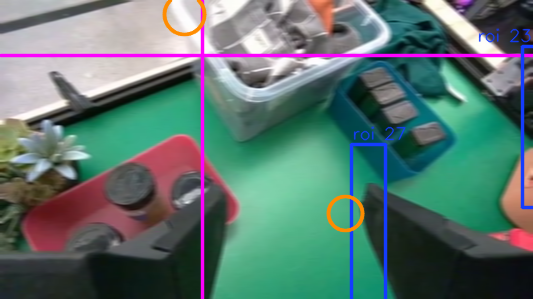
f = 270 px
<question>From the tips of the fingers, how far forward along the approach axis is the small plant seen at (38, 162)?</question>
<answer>Estimated 143mm.</answer>
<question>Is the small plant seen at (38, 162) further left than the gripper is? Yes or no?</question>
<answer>yes</answer>
